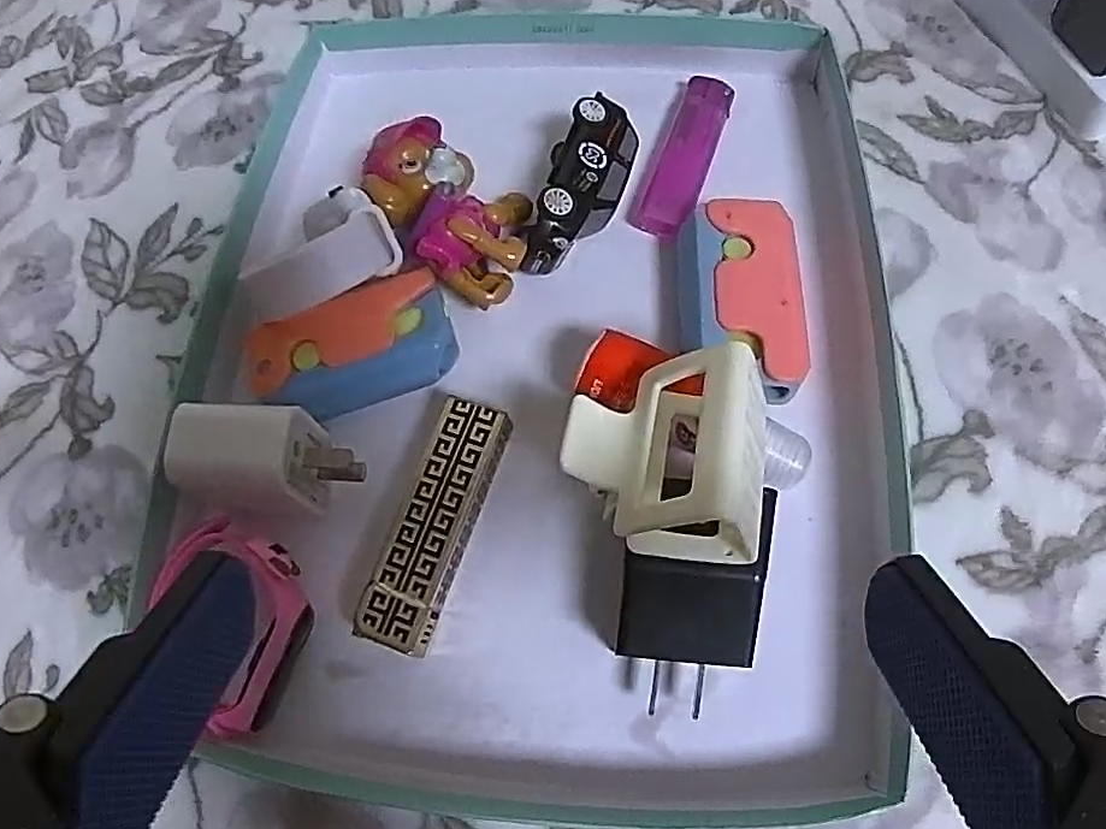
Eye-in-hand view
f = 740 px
Question: Next, the distance between the black plug adapter at (692, 607) and the purple lighter at (686, 152).
Answer: 16.9 cm.

Question: Say which is more distant from the camera: the purple lighter or the black plug adapter.
Answer: The purple lighter.

Question: In terms of distance to the camera, which is greater: the power strip or the white charger?
Answer: The power strip.

Question: Of the gold patterned case and the black toy car, which has the smaller depth?
Answer: The gold patterned case.

Question: gripper aperture needed for the black toy car?
Answer: 2.7 cm.

Question: How wide is the gold patterned case, for grasping purposes?
Answer: 2.3 cm.

